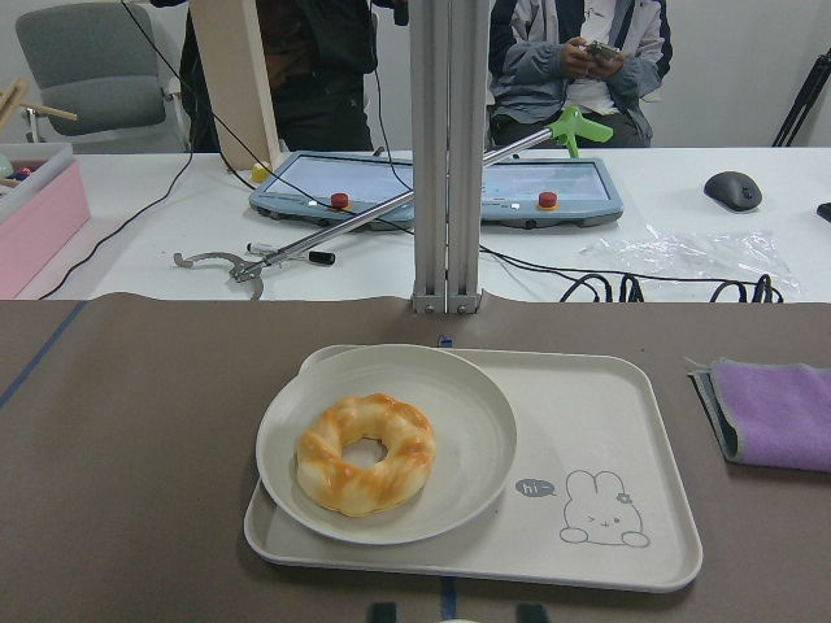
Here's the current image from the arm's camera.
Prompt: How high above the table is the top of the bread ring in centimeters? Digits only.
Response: 3.5

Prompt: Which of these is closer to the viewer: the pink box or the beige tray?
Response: beige tray

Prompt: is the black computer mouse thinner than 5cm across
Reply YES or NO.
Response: NO

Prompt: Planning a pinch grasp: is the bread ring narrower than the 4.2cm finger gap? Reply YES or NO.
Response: NO

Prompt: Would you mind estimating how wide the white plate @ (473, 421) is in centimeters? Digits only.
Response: 19.4

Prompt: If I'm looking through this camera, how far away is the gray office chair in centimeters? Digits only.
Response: 221.3

